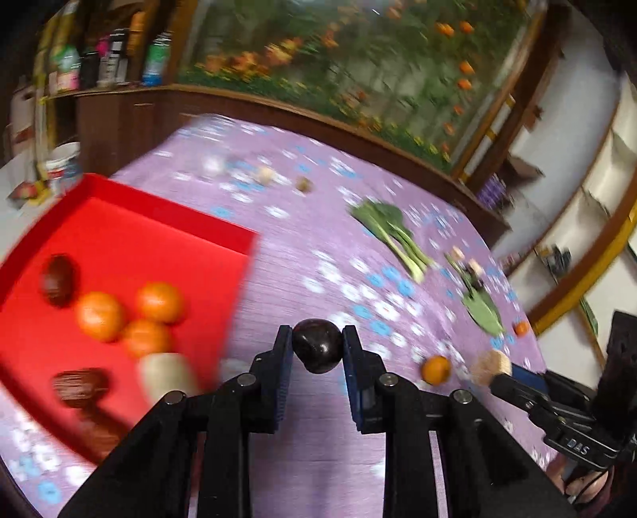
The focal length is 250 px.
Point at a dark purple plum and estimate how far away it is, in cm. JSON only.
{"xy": [317, 351], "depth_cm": 10.9}
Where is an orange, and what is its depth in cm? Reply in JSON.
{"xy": [436, 369], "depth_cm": 21.7}
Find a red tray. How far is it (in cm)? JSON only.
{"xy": [167, 222], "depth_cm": 22.5}
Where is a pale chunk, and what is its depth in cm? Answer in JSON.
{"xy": [167, 377], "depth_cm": 11.6}
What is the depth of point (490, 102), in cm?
97.5
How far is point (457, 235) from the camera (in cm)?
57.2
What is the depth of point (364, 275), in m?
0.306
